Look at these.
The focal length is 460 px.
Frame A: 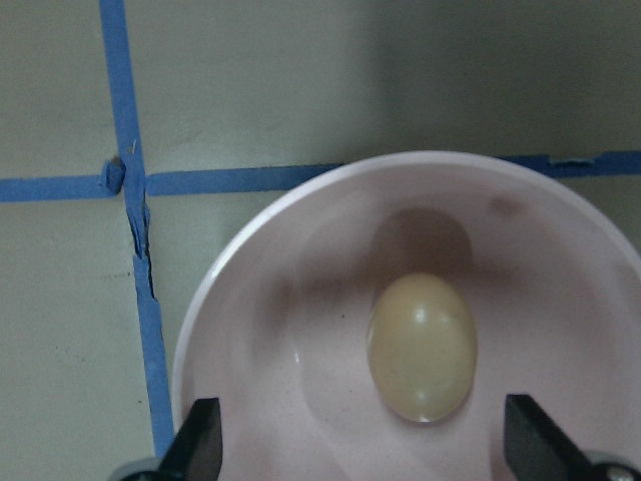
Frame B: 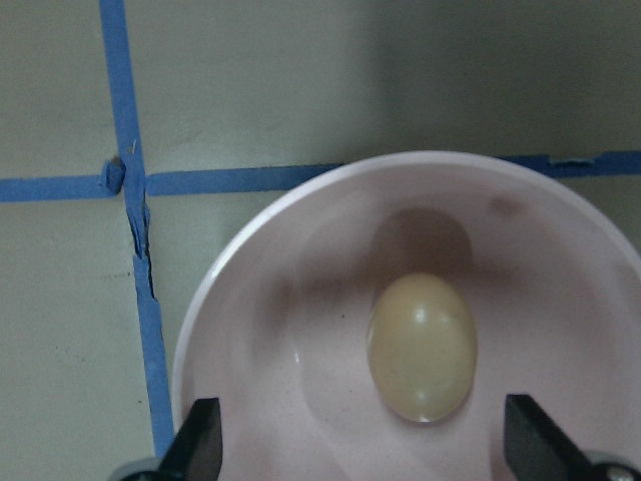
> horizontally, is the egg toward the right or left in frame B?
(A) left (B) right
(B)
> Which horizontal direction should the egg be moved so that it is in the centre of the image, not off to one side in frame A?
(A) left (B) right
(A)
